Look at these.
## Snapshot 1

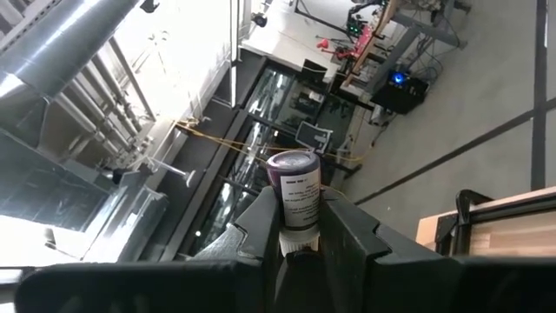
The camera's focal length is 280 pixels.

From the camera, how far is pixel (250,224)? around 0.07 m
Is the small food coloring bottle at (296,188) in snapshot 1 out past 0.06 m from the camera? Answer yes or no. yes
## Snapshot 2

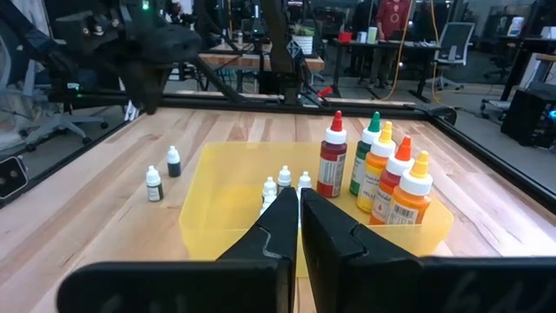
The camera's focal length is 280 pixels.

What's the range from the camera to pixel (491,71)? around 4.47 m
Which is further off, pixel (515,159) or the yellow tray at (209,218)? pixel (515,159)
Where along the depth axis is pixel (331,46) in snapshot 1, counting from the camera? around 3.76 m
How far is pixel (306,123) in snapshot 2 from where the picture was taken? around 0.68 m
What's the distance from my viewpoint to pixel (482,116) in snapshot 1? around 2.11 m
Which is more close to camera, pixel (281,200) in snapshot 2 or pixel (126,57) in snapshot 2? pixel (281,200) in snapshot 2
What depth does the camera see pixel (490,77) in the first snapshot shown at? around 2.21 m
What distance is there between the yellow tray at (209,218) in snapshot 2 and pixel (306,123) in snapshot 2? around 0.40 m
